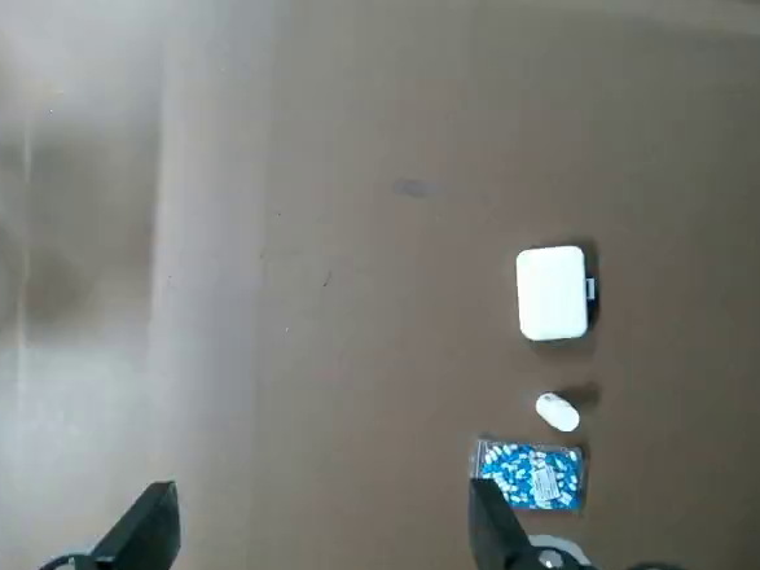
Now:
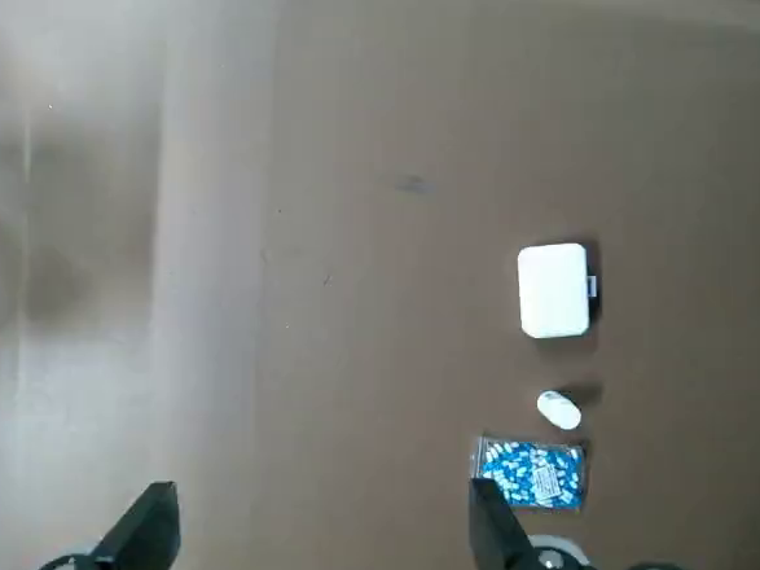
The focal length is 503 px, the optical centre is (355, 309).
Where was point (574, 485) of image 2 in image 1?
[573, 487]
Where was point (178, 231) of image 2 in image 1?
[177, 233]
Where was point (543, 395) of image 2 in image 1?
[541, 398]
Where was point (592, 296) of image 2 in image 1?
[590, 298]
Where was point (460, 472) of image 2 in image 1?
[460, 473]
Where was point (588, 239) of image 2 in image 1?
[586, 241]
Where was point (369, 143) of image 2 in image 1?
[368, 145]
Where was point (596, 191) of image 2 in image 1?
[594, 193]
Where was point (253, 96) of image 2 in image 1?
[252, 99]
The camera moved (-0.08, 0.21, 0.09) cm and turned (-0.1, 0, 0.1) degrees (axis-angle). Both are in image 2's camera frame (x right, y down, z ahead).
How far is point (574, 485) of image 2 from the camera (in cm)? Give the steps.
Same point in image 1: (573, 487)
Lens distortion: small
Corrected for the turn = (573, 487) rotated by (0.1, 0, -0.1) degrees = (573, 486)
Parallax in x = 573 − 574 = -1 px, too small to triangulate
Estimated depth ≈ 63.2 cm
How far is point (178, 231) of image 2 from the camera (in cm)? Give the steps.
Same point in image 1: (177, 233)
Lens distortion: small
Corrected for the turn = (177, 233) rotated by (0.1, 0, -0.1) degrees = (177, 232)
Parallax in x = 177 − 178 = -1 px, too small to triangulate
Estimated depth ≈ 60.9 cm
